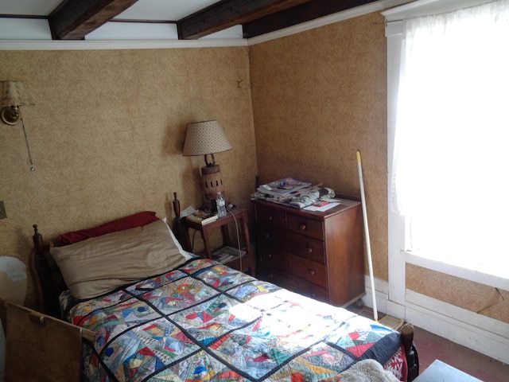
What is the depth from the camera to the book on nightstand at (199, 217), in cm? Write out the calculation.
Edges: (187, 215), (215, 220)
Actual span across the line of sight ≈ 22.1 cm
Apparent span = √((215 - 187)² + (220 - 215)²) = 28 px
Focal length ≈ 370 px
Distance from the camera = focal length · actual span / apparent span = 370 · 22.1 / 28 = 292.0 cm
